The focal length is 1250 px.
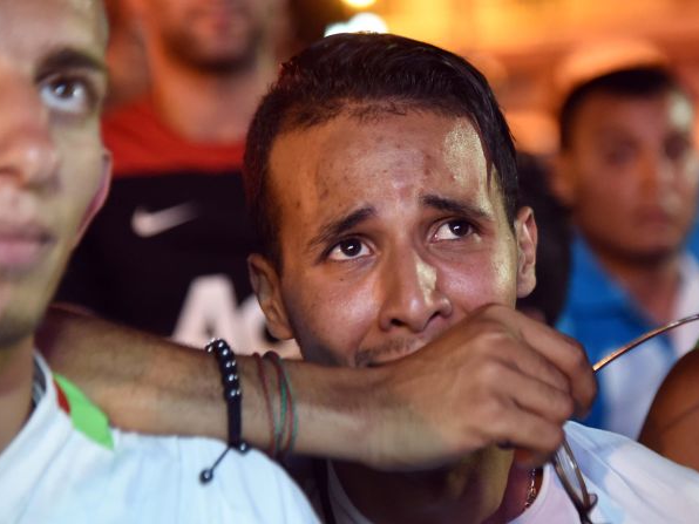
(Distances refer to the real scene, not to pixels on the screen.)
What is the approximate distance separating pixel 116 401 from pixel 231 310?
143 cm

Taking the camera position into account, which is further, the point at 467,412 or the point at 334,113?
the point at 334,113

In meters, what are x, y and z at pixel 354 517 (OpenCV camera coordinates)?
(0.01, 0.39, 1.90)

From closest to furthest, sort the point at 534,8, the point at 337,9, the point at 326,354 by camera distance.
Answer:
the point at 326,354, the point at 337,9, the point at 534,8

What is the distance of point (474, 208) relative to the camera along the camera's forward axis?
1831 mm

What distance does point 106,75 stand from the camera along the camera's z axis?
5.06 feet

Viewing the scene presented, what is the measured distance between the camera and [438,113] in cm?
187

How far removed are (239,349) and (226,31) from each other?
0.82 m

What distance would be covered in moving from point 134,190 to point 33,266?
1.87 meters

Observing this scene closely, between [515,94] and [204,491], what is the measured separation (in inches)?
415

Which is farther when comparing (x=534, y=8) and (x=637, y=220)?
(x=534, y=8)

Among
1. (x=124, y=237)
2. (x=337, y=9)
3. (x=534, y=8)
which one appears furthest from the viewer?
(x=534, y=8)

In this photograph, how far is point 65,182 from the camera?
4.65 ft

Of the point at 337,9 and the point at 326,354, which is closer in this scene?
the point at 326,354

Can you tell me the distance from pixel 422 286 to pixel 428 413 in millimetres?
254

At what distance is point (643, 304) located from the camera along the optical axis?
3.83 meters

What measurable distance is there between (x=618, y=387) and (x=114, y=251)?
1.35 meters

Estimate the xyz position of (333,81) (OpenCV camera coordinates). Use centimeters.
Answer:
(-2, -28, 194)

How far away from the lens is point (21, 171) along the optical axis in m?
1.31

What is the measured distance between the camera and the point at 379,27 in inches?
153

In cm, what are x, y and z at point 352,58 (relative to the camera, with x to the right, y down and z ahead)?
(0, -32, 197)

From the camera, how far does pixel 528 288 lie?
198cm

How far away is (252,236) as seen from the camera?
3.11 m
